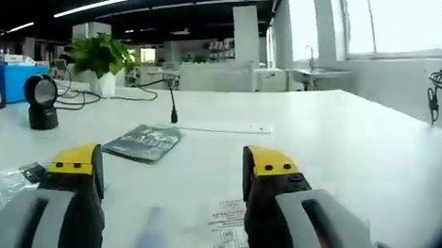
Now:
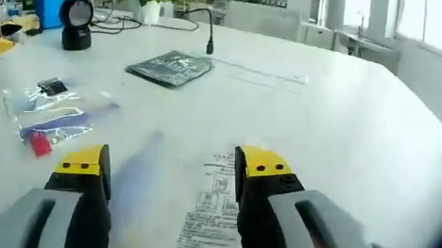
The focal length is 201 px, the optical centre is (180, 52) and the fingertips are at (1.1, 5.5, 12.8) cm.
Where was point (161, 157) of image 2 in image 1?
[166, 228]
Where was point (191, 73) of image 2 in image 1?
[164, 145]
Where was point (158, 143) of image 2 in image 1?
[158, 217]
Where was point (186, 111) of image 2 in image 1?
[172, 183]
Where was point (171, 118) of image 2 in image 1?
[161, 191]
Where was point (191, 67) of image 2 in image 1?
[162, 139]
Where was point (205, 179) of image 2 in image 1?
[213, 235]
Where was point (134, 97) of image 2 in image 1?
[118, 177]
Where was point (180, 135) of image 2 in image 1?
[176, 205]
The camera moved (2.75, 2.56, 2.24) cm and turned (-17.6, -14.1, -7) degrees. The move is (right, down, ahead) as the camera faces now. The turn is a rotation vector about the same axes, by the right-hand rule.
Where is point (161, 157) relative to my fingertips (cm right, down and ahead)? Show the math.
Match in image 1: (166, 228)
Lens distortion: too large to triangulate
Depth ≈ 16.8 cm
Right of the camera ≈ -1.9 cm
Down from the camera ≈ 9.8 cm
Offset = (right, down, depth) − fingertips = (-1.9, 9.8, 16.8) − (1.1, 5.5, 12.8) = (-3.0, 4.3, 4.0) cm
Between the fingers? no
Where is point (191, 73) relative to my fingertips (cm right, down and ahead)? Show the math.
Match in image 1: (164, 145)
Lens distortion: too large to triangulate
Depth ≈ 36.8 cm
Right of the camera ≈ 1.9 cm
Down from the camera ≈ 3.7 cm
Offset = (right, down, depth) − fingertips = (1.9, 3.7, 36.8) − (1.1, 5.5, 12.8) = (0.8, -1.8, 24.0) cm
Between the fingers? no
